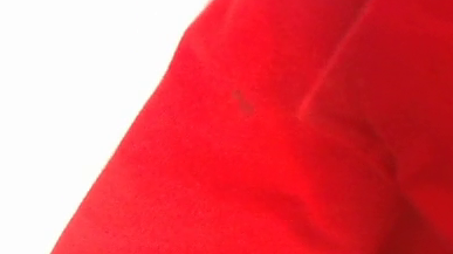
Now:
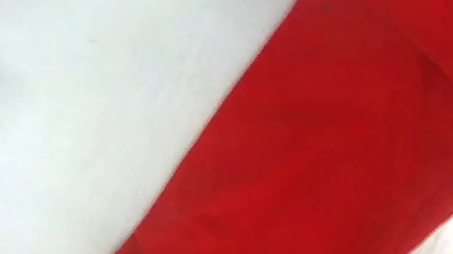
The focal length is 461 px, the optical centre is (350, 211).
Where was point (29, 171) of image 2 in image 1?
out of view
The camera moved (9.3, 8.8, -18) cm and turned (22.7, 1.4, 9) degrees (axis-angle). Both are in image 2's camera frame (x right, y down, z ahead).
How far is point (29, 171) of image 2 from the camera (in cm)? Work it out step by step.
Same point in image 1: out of view, so can't triangulate
Estimated depth ~ 31.1 cm
